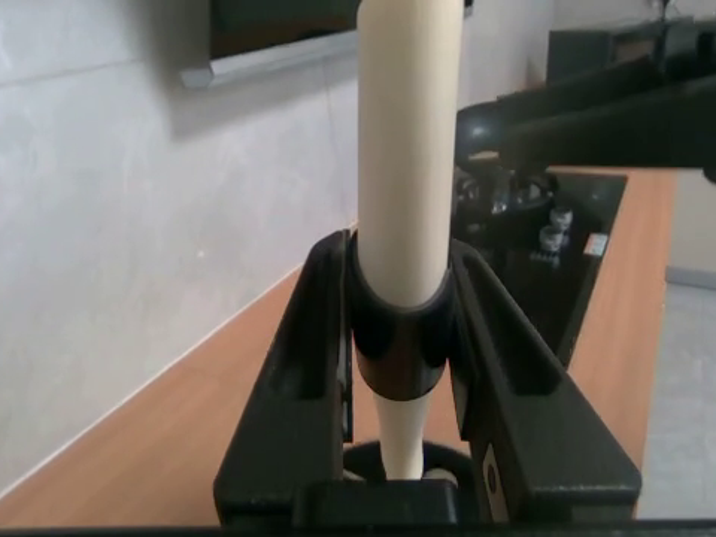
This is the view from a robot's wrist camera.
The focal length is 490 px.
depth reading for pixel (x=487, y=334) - 8.4 centimeters
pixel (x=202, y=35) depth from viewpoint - 63.0 centimeters
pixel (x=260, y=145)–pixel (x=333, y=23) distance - 21.3 centimeters
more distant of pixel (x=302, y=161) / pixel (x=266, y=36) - pixel (x=302, y=161)
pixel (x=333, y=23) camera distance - 70.9 centimeters
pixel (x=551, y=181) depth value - 102.6 centimeters
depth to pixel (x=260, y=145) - 77.6 centimeters
